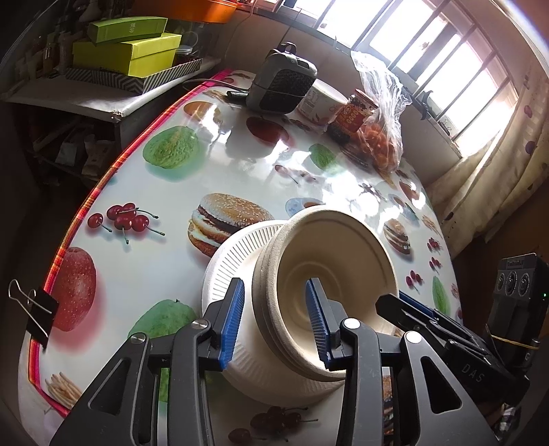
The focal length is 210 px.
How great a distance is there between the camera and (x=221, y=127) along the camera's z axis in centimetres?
30.0

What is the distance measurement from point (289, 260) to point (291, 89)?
329mm

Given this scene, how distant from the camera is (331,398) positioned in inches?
6.32

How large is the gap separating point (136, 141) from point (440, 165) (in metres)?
1.031

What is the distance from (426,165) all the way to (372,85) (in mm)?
515

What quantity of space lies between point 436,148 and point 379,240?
0.808m

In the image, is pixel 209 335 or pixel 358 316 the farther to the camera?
pixel 358 316

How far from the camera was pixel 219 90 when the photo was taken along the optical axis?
36.2 cm

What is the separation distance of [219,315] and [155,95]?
44.0cm

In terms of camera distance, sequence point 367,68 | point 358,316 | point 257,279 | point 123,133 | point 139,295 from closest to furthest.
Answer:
1. point 257,279
2. point 139,295
3. point 358,316
4. point 123,133
5. point 367,68

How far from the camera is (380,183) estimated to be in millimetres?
442

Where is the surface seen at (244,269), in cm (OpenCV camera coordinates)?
(-2.6, 3.5, 18.3)

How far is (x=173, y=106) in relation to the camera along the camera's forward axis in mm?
284

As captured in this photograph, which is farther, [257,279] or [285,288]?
[285,288]

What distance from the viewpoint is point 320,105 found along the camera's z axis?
0.415m

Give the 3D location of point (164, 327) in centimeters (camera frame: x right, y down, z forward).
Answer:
(-9.0, 8.0, 14.4)

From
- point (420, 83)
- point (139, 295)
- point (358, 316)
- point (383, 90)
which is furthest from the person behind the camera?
point (420, 83)

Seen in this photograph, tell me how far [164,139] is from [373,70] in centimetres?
49.8

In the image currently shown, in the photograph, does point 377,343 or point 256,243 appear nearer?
point 377,343

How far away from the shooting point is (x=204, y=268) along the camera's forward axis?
0.186m

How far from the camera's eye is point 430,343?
9.5cm

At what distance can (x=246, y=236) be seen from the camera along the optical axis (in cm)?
19.3

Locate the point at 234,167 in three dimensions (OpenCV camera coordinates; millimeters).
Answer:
(-50, -82, 265)
